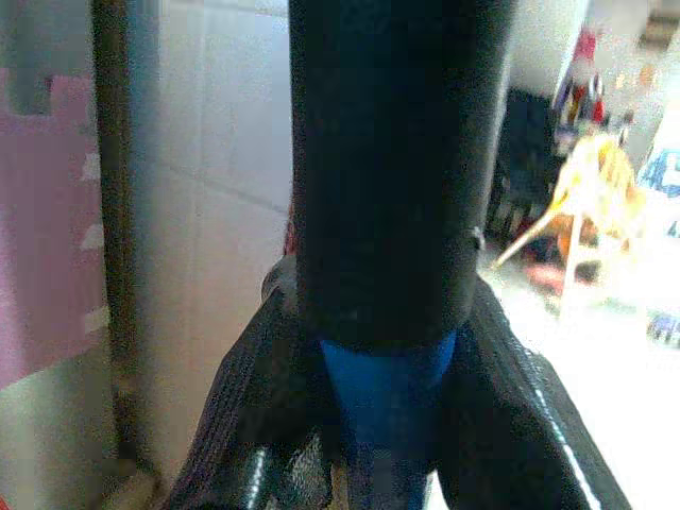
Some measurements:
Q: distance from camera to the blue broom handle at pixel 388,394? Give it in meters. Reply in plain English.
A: The blue broom handle at pixel 388,394 sits 0.059 m from the camera.
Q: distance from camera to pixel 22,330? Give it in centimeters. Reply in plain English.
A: Pixel 22,330 sits 59.3 cm from the camera.
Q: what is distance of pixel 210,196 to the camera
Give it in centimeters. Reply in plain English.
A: Pixel 210,196 is at a depth of 62.9 cm.
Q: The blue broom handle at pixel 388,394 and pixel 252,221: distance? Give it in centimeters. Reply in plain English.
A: A string stretched from the blue broom handle at pixel 388,394 to pixel 252,221 would measure 55.2 cm.
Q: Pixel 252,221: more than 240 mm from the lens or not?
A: yep
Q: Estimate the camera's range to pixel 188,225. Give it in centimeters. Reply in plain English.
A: The range from the camera to pixel 188,225 is 67.2 cm.
